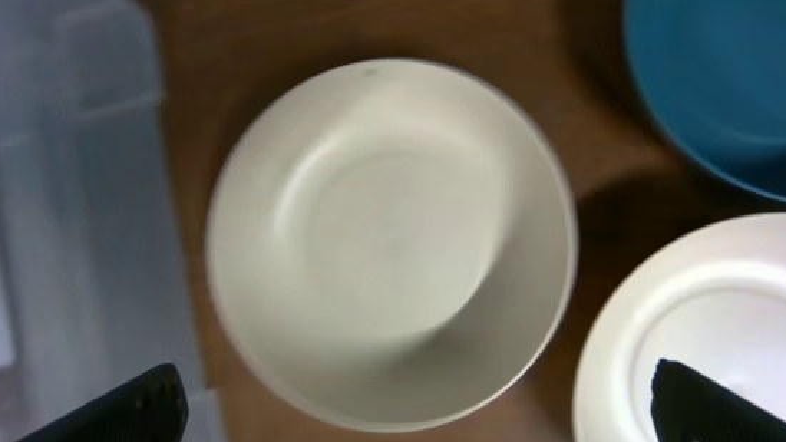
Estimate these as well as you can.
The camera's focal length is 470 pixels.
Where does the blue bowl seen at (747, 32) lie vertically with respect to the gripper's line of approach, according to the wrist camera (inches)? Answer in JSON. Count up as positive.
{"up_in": 2}
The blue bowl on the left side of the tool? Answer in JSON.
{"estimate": false}
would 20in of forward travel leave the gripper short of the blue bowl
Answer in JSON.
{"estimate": false}
